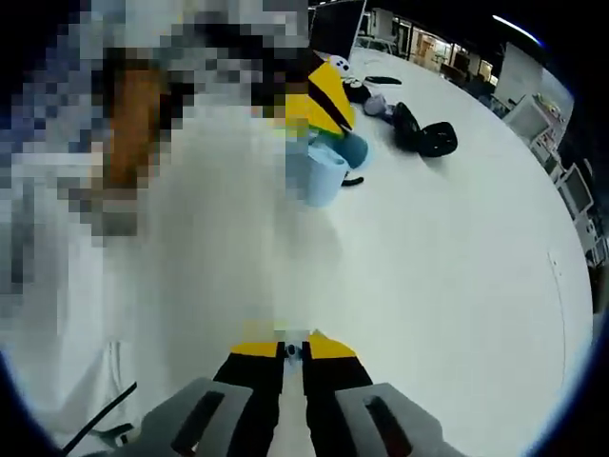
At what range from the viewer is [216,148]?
0.800 feet

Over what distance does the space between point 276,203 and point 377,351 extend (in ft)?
0.50

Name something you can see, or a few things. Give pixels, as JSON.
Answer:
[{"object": "small white earbud", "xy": [291, 352]}]

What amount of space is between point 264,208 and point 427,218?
16.1 cm

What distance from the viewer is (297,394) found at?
10.7 cm

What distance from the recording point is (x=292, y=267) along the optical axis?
154 mm

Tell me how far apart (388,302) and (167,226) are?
22.2 cm

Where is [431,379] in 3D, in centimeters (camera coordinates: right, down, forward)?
(10.3, 10.7, 9.9)

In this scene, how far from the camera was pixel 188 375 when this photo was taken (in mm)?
113

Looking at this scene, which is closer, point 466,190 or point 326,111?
point 326,111

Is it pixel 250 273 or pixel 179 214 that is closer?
pixel 250 273

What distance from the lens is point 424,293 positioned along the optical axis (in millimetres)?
134

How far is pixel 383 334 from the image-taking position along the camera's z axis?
12.4 centimetres

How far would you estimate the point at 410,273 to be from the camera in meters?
0.14

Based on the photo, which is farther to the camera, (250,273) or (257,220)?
(257,220)

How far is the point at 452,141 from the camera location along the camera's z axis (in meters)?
0.17

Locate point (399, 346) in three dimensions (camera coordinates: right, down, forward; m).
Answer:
(0.074, 0.077, 0.118)

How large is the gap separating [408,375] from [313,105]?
0.644ft
